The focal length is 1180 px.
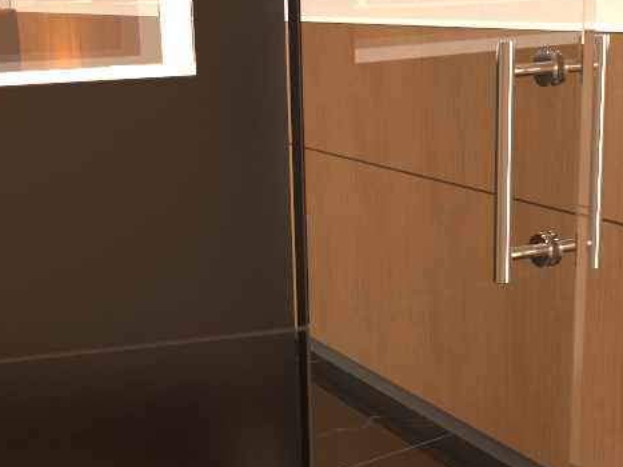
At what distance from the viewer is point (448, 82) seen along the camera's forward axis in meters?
1.79

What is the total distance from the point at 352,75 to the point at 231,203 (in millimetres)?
406

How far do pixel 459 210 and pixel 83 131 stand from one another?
78 centimetres

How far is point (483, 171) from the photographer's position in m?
1.73

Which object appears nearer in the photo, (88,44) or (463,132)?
(463,132)

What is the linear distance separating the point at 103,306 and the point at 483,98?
925 mm

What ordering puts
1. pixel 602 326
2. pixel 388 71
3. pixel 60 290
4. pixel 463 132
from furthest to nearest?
pixel 602 326 > pixel 60 290 > pixel 388 71 > pixel 463 132

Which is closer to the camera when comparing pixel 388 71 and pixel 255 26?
pixel 388 71

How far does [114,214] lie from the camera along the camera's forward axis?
2253 mm

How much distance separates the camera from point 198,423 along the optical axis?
238cm

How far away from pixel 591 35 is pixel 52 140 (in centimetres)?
108

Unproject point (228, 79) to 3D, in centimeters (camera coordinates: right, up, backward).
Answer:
(-16, 29, -226)

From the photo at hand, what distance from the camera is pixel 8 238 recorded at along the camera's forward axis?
2207mm

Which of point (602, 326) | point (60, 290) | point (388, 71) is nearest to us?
point (388, 71)

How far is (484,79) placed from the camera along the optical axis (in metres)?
1.71

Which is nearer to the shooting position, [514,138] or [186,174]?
[514,138]

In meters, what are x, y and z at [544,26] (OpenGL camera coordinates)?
(0.30, 0.27, -1.57)

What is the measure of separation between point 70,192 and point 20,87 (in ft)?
0.70

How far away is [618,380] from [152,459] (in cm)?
157

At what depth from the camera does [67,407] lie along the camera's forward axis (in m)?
2.30

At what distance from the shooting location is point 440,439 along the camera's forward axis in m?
1.93

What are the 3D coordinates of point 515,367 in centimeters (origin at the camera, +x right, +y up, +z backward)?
(29, -19, -172)

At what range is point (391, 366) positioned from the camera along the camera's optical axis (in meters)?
2.05
